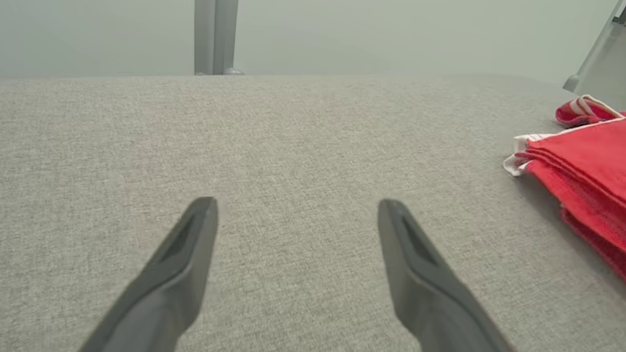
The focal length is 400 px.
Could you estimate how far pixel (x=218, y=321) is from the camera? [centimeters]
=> about 15.5 centimeters
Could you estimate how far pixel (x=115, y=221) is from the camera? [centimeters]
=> about 18.5 centimeters
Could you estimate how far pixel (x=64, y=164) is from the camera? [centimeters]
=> about 21.2 centimeters
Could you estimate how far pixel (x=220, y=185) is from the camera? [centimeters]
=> about 22.3 centimeters
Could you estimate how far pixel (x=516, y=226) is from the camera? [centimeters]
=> about 24.9 centimeters
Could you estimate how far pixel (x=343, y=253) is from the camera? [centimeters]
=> about 19.9 centimeters
